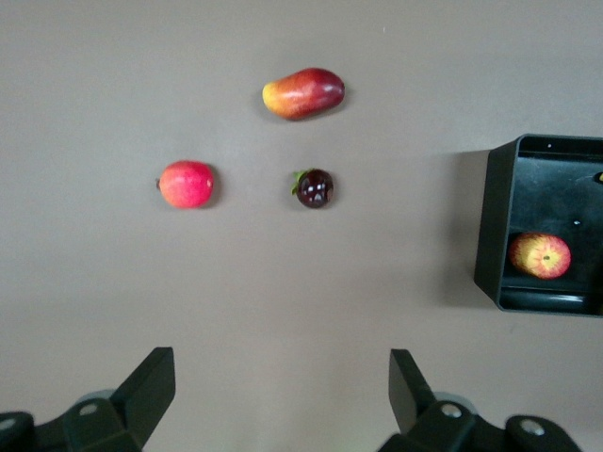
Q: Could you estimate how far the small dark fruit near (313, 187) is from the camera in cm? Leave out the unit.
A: 54.4
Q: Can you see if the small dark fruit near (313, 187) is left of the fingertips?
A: No
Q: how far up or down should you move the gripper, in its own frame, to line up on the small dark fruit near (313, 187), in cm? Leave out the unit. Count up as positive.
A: 9.1
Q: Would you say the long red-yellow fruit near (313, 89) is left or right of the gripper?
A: right
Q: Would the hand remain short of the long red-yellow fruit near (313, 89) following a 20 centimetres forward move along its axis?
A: Yes
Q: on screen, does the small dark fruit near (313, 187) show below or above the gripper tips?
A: Above
